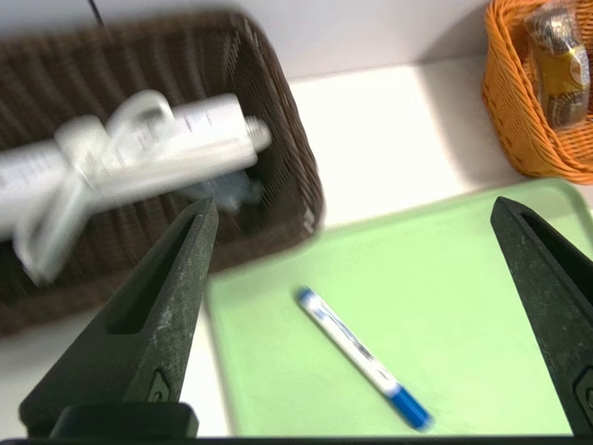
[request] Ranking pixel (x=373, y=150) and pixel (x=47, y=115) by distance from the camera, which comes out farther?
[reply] pixel (x=373, y=150)
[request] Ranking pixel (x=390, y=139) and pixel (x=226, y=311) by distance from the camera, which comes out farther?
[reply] pixel (x=390, y=139)
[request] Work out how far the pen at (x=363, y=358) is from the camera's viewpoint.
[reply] approx. 331 millimeters
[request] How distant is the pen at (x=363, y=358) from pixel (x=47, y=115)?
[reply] approx. 326 millimeters
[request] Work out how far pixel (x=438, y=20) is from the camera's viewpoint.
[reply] approx. 377 millimeters
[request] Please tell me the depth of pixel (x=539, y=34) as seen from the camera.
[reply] approx. 380 millimeters
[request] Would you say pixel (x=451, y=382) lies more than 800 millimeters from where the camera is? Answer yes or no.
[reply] no
